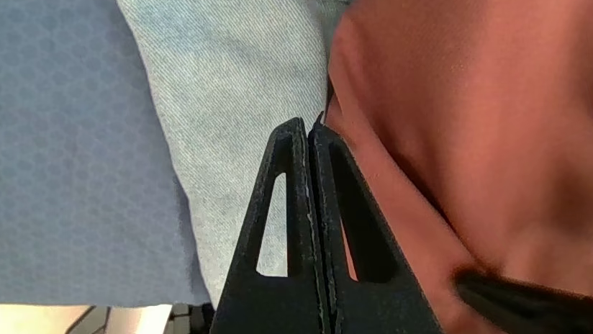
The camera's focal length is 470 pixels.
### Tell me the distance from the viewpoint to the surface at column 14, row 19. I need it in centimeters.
18.6 cm

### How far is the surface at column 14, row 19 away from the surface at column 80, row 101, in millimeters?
43 mm

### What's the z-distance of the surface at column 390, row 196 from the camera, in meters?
0.239 m

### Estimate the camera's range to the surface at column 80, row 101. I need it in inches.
8.1 in

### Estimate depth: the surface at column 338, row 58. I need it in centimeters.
21.5 cm

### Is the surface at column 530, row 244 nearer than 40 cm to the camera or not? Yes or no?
yes

